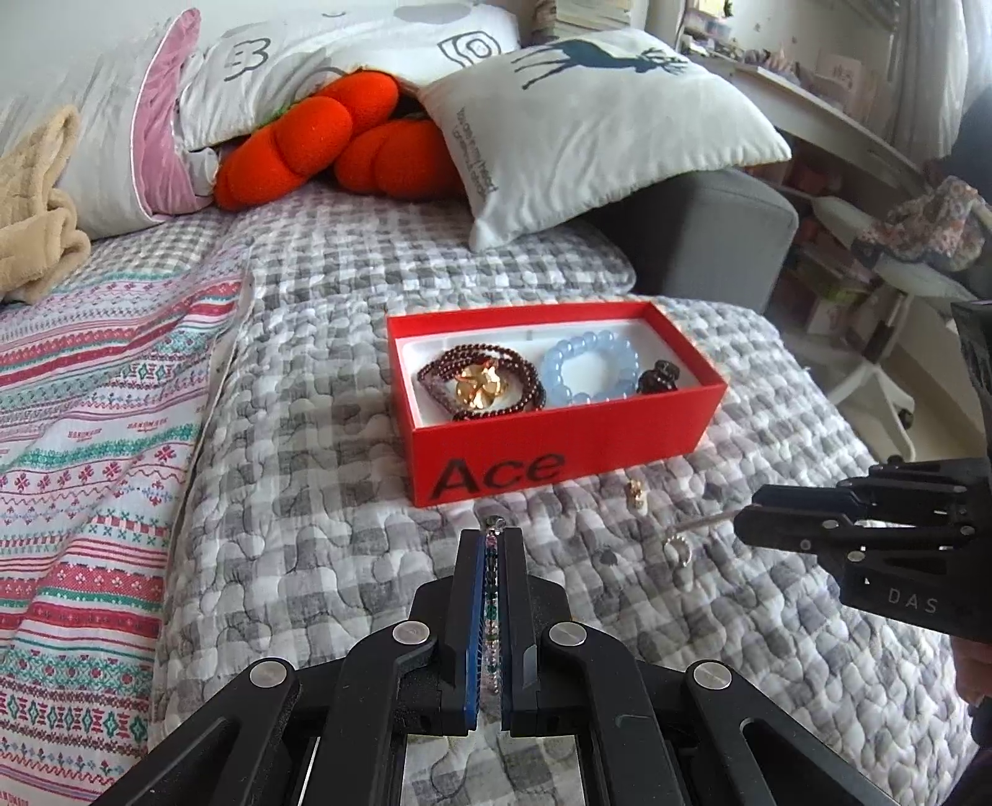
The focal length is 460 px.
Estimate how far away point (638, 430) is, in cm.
24.3
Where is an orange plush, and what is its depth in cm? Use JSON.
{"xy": [342, 127], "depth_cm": 56.6}
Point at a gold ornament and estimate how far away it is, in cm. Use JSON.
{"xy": [480, 384], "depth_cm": 24.1}
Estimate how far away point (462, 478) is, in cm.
22.4
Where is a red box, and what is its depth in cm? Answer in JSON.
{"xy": [459, 460], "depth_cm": 21.4}
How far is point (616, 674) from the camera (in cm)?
6.7
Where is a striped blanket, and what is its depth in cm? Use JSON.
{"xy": [105, 367], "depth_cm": 33.7}
